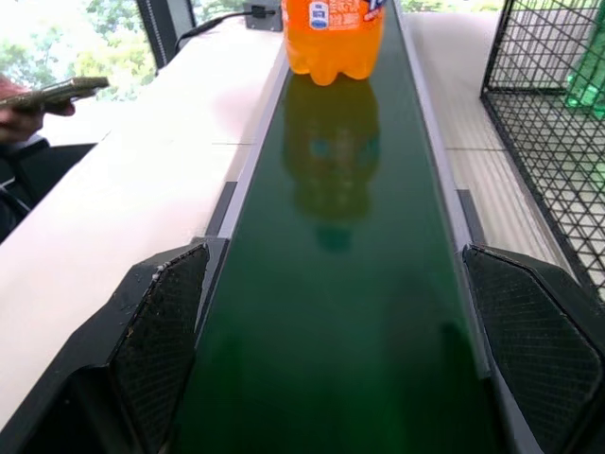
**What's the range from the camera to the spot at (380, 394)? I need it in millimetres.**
94 mm

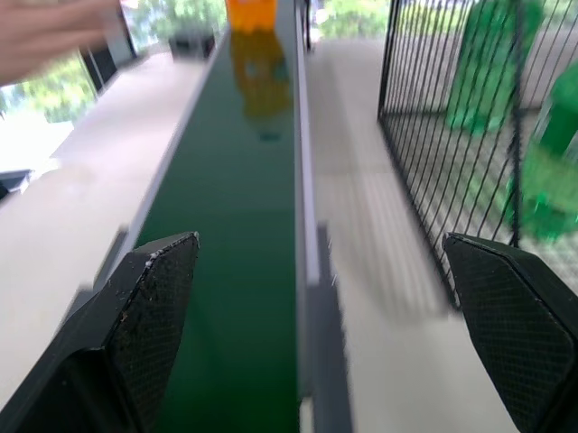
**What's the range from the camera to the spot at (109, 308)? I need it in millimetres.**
61 mm

